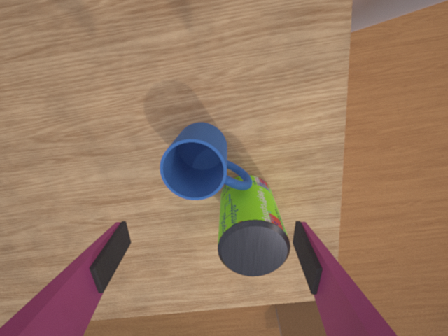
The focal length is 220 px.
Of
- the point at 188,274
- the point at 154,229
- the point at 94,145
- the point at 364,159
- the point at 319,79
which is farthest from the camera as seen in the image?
the point at 364,159

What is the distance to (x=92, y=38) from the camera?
0.245m

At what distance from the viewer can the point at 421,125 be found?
37.16 inches

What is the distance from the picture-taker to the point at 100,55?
0.825ft

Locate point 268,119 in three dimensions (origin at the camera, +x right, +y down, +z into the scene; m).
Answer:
(0.056, -0.061, 0.277)

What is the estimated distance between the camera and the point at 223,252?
22.1 cm

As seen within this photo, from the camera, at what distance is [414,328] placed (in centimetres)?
147.5

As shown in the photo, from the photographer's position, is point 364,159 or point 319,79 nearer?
point 319,79

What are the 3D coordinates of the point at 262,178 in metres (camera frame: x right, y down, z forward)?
(0.055, 0.014, 0.309)

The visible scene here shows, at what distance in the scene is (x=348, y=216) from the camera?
1.134 metres

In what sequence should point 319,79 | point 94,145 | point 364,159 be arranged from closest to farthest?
point 319,79
point 94,145
point 364,159

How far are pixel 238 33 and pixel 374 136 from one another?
96.9 cm

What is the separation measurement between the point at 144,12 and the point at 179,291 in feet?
1.395

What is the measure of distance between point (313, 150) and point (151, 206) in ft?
0.807

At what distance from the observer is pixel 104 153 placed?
0.981 feet

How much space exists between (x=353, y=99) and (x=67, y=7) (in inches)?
38.57

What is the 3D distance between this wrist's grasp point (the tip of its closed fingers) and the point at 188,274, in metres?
0.313

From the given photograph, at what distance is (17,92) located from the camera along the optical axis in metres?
0.269

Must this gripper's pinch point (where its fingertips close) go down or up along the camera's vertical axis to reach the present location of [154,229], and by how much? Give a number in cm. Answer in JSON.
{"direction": "down", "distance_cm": 6.4}

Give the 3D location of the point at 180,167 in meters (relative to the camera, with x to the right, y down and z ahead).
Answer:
(-0.054, -0.001, 0.278)

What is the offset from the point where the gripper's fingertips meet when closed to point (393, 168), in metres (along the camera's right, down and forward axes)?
(0.799, -0.029, 0.908)

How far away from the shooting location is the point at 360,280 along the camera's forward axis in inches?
51.61

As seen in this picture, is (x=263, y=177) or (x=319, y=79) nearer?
(x=319, y=79)

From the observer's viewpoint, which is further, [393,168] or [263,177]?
[393,168]

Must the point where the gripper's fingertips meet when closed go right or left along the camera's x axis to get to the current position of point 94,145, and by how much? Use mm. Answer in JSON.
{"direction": "left", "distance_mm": 167}

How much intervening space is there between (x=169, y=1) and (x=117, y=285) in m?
0.445

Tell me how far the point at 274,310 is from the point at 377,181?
3.370 ft
